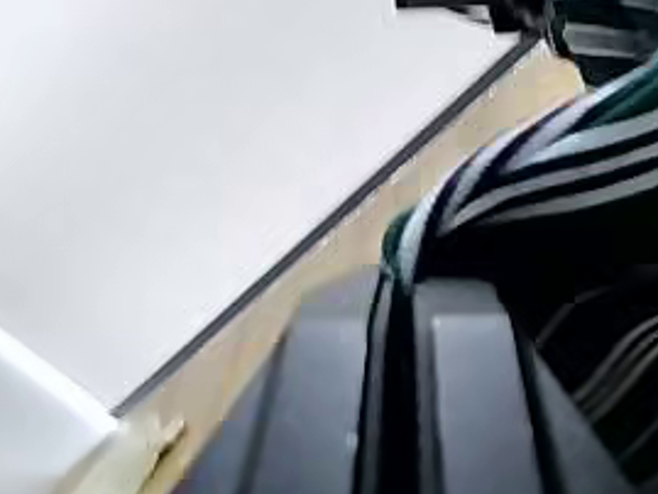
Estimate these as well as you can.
(1) What depth does the camera see point (588, 118) at, in centimeters?
Solution: 10.8 cm
(2) So how far away from us is point (632, 382) in this picture, in centimeters?
Solution: 12.5 cm
(3) Looking at this photo, is point (123, 69) or point (42, 377) farther from where the picture was taken?
Solution: point (42, 377)
(4) What is the depth value of point (81, 392), in centimeters?
Solution: 116.2 cm
(5) Depth estimate for point (11, 470), please. I need it in centimeters.
Solution: 99.7 cm
(6) Tell me the distance from the camera to point (299, 358). I need it in centimeters.
Solution: 7.7 cm
